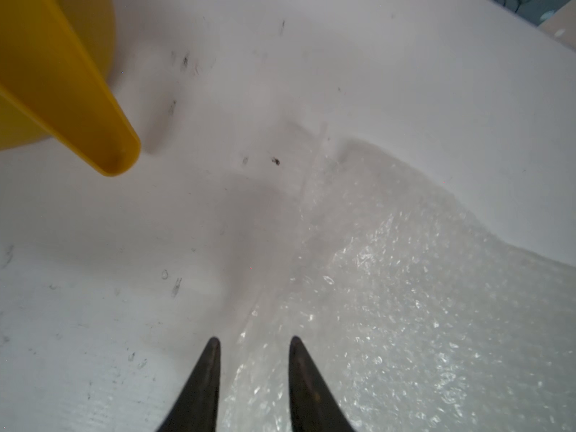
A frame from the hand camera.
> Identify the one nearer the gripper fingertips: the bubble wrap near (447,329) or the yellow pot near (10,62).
the yellow pot
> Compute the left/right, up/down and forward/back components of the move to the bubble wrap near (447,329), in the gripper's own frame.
5.9 inches right, 2.9 inches down and 2.6 inches forward
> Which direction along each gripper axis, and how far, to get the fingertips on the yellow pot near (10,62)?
2.9 inches left, 3.6 inches up and 0.8 inches forward
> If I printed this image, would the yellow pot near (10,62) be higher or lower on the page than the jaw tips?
higher
